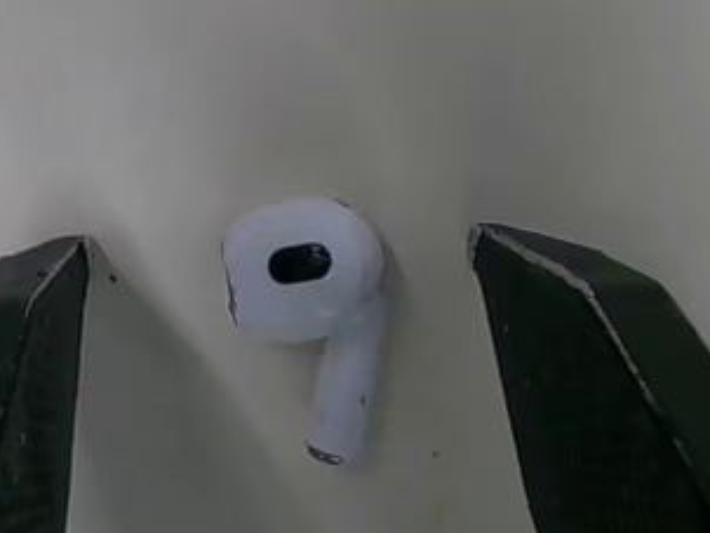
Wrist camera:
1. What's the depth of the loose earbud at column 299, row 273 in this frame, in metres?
0.098 m
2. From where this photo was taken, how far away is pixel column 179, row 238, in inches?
4.0 in
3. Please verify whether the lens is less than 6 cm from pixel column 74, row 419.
No
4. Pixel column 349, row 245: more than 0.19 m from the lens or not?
No
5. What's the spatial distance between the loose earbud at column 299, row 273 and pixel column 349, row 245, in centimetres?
0.6 cm
